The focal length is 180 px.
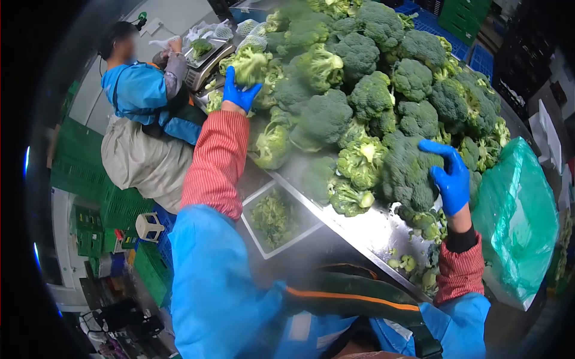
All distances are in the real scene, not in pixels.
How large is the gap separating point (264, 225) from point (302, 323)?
1061mm

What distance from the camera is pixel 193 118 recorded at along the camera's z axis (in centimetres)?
79.5

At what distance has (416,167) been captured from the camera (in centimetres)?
27.4

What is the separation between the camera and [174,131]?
2.508ft

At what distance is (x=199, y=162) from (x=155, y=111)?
2.126 feet

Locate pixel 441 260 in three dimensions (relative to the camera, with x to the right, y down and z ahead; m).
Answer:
(0.261, 0.160, 0.262)

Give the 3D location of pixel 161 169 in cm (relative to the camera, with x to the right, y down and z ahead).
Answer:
(-90.5, -5.2, 87.2)

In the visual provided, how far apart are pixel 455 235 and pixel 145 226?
1901 millimetres

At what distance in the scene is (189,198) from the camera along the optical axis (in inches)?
10.52

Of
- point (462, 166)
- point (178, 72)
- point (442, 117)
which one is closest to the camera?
point (462, 166)

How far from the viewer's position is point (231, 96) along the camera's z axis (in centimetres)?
34.4

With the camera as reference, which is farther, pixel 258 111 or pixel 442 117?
pixel 258 111

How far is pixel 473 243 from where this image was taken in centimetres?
21.8

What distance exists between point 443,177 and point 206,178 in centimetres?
38.8

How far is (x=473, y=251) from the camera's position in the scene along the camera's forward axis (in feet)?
0.646

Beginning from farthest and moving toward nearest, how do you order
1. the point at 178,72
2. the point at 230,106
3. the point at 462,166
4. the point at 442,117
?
the point at 178,72, the point at 442,117, the point at 230,106, the point at 462,166

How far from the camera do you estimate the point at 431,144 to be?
0.254 m

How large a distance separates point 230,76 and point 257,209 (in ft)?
3.451

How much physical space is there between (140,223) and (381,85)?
6.217ft

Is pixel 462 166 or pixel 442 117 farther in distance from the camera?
pixel 442 117

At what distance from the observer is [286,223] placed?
3.912 feet

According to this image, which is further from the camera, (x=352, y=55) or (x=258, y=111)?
(x=258, y=111)

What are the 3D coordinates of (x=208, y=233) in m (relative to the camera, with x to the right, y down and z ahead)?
(-0.142, 0.079, 0.227)
